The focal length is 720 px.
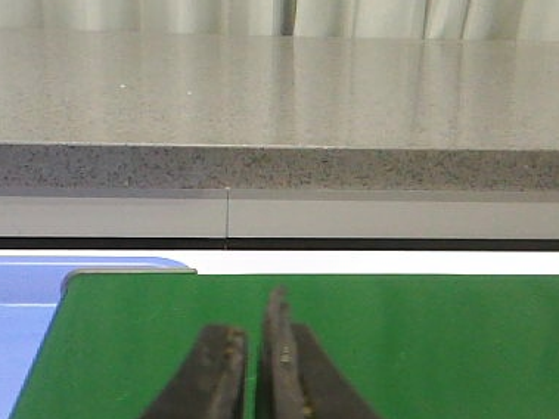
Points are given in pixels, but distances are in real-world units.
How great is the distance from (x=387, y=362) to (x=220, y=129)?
33.5 centimetres

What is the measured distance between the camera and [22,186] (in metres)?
0.59

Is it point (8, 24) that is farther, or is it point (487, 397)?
point (8, 24)

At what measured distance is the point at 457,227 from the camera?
642mm

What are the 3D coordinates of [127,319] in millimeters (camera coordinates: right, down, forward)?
(-81, 59, 386)

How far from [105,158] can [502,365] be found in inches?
14.21

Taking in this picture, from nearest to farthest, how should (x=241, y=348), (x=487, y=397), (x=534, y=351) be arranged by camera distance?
1. (x=241, y=348)
2. (x=487, y=397)
3. (x=534, y=351)

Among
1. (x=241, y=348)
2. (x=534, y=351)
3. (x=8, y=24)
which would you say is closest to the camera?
(x=241, y=348)

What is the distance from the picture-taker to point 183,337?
0.37 metres

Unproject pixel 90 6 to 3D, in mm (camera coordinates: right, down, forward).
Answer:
(-301, -324, 1148)

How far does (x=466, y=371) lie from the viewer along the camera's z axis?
352 mm

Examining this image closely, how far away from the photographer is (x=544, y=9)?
123.8 cm

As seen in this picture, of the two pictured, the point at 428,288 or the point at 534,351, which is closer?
the point at 534,351

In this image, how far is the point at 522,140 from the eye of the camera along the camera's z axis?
2.094ft

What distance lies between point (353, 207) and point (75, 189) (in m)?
0.23

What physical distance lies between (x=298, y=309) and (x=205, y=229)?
0.24 m

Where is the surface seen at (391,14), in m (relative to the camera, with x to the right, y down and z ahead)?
(0.183, -0.319, 1.188)

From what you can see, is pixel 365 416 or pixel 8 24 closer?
pixel 365 416

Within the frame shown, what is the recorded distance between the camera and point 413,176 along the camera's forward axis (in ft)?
2.02

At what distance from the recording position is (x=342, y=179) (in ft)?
2.01

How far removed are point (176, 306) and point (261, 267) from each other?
203 millimetres

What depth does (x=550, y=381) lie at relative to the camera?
34.7 centimetres

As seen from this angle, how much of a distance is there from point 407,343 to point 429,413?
5.7cm
